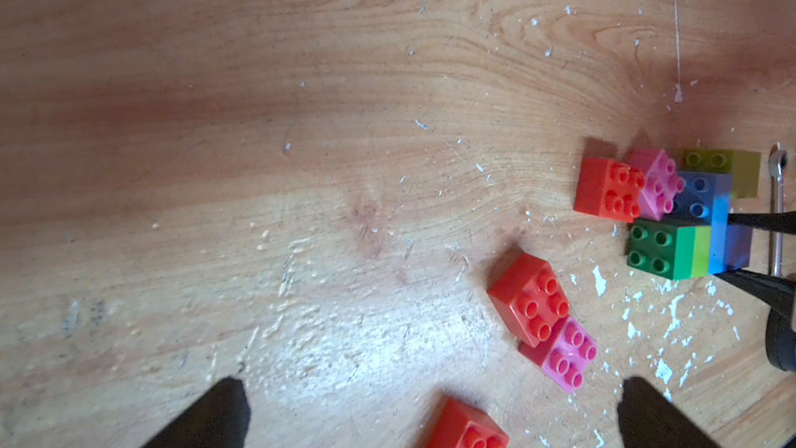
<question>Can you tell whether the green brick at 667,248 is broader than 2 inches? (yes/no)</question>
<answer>No.</answer>
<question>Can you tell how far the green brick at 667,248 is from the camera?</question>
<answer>9.5 inches.</answer>
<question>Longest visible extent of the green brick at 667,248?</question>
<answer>2.0 inches.</answer>
